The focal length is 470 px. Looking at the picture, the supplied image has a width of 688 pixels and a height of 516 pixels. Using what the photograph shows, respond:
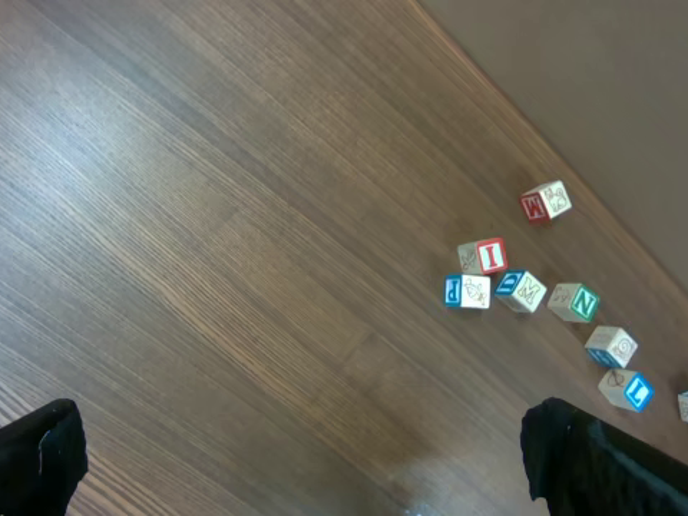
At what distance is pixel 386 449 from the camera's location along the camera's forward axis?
431 millimetres

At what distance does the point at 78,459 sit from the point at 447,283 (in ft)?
1.29

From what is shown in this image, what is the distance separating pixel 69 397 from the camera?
0.35 metres

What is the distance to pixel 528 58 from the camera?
1.516 feet

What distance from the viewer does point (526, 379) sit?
0.49m

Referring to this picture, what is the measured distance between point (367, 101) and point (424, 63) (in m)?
0.08

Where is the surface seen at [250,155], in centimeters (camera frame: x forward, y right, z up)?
(41.1, -8.4, 9.1)

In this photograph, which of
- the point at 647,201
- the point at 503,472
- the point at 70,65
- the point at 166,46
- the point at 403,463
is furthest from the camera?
the point at 647,201

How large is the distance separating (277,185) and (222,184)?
4.8 cm

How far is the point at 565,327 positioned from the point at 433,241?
0.584 ft

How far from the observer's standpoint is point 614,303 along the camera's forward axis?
0.53 m

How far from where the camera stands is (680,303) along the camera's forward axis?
56.6 centimetres

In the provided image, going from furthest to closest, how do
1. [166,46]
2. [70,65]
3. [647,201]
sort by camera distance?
1. [647,201]
2. [166,46]
3. [70,65]

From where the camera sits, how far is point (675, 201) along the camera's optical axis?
489mm

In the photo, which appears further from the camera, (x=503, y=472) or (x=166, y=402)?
(x=503, y=472)

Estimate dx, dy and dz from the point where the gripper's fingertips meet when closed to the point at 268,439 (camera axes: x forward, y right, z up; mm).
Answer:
(301, -58, -122)

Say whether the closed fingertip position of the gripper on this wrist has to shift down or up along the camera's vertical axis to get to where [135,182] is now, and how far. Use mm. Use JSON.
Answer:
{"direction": "up", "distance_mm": 97}

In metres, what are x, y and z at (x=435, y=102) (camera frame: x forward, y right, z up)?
(0.479, 0.091, 0.158)

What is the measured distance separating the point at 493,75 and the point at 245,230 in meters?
0.31

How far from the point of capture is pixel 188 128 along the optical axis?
0.40 m

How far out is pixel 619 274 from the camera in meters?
0.54

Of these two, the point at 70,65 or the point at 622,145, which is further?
the point at 622,145

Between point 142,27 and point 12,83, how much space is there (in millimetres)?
115

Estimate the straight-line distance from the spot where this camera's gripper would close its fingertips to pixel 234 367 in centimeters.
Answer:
31.4

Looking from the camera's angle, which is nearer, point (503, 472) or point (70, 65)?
point (70, 65)

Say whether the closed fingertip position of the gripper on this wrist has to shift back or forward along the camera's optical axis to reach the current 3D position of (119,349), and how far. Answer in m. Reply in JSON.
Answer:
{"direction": "forward", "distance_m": 0.267}

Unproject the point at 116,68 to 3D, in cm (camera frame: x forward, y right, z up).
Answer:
(37.9, -19.2, 16.1)
